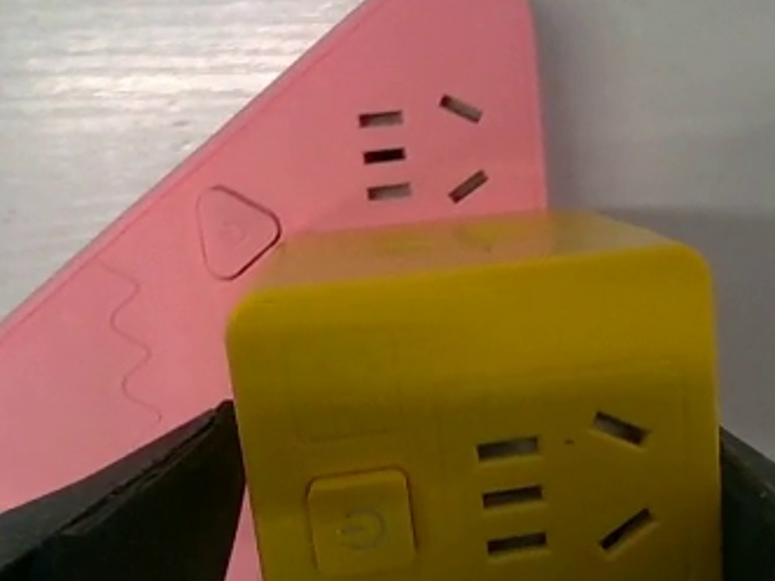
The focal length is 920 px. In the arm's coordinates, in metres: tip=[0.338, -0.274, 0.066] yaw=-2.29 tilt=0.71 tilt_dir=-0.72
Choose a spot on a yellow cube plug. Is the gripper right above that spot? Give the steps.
Yellow cube plug: at (477, 402)
Going straight down, the gripper lands at: (459, 436)
Error right in the picture ≈ 0.004 m
Error up in the picture ≈ 0.015 m
Picture right, in the arm's axes = (cos(yaw), sin(yaw)) = (cos(-2.29), sin(-2.29)) = (-0.659, -0.752)
Picture up, in the arm's axes = (-sin(yaw), cos(yaw)) = (0.752, -0.659)
Move = error right * picture right + error up * picture up = 0.004 * (-0.659, -0.752) + 0.015 * (0.752, -0.659) = (0.009, -0.013) m
Goal = tip + move = (0.338, -0.274) + (0.009, -0.013) = (0.347, -0.287) m
Length of the move = sqrt(0.009^2 + (-0.013)^2) = 0.016 m
Lined up (within 0.02 m)? 0.016 < 0.02, so yes
